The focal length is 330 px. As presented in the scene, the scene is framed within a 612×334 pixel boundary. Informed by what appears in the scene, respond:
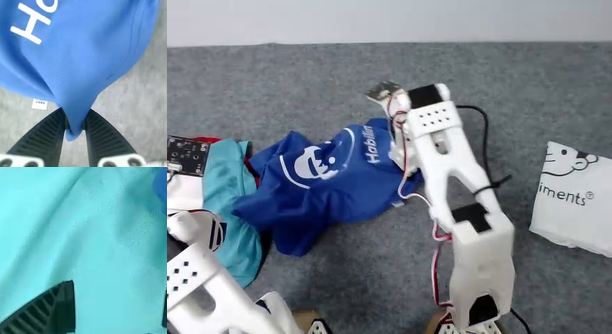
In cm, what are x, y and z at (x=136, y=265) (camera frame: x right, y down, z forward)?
(3.0, 0.9, 18.9)

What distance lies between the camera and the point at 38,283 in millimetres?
203

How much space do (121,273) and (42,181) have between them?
7.2 cm

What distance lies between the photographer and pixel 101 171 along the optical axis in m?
0.19

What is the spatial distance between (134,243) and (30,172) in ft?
0.26

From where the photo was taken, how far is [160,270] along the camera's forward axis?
7.39 inches

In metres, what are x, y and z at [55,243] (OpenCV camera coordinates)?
(-0.016, -0.004, 0.197)

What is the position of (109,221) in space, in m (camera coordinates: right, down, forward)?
(0.015, -0.017, 0.188)

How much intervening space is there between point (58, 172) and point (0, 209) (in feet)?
0.16

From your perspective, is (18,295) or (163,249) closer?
(163,249)

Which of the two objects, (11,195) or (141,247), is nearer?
(141,247)

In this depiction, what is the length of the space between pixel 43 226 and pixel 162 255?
0.234 ft

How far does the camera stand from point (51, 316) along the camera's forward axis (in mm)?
108

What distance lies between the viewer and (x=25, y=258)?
0.662 ft

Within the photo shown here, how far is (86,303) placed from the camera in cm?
20.3

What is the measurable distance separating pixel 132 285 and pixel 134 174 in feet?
0.21

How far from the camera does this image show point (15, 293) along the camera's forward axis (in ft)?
0.68

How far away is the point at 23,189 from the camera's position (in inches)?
8.13

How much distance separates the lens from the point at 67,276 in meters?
0.20
